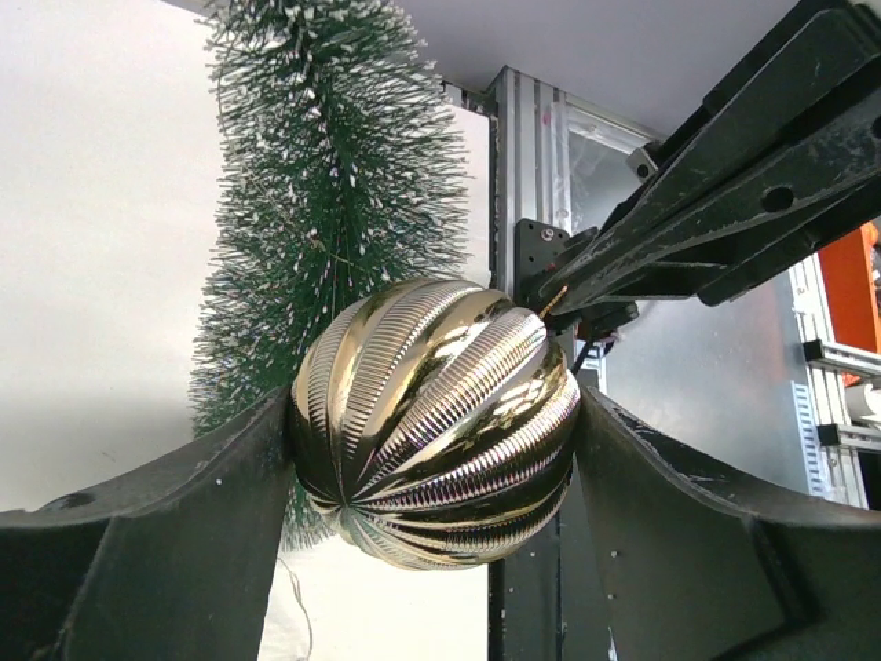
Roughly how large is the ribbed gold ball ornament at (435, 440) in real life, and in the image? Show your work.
True span ≈ 6.9 cm
Opposite edges: (435, 281), (435, 568)
Span in the image = 568 - 281 = 287 px
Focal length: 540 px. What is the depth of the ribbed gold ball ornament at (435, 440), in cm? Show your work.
Distance from the camera = focal length · true span / span in the image = 540 · 6.9 / 287 = 13.0 cm
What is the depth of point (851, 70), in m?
0.160
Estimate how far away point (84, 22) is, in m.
0.461
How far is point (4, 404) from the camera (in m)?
0.365
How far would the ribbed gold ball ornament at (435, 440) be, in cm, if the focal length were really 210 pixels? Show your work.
Distance from the camera = focal length · true span / span in the image = 210 · 6.9 / 287 = 5.0 cm
